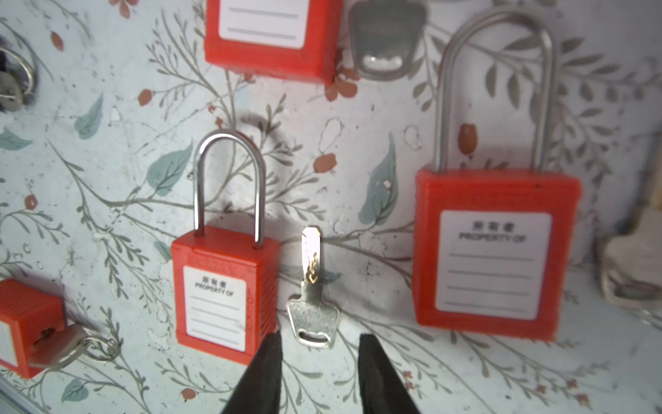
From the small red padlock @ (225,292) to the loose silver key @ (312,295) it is 36 millimeters.
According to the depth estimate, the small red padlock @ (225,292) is 101 millimeters from the camera.
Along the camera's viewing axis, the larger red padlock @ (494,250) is 77 millimeters out.
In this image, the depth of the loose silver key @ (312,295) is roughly 116 millimeters.
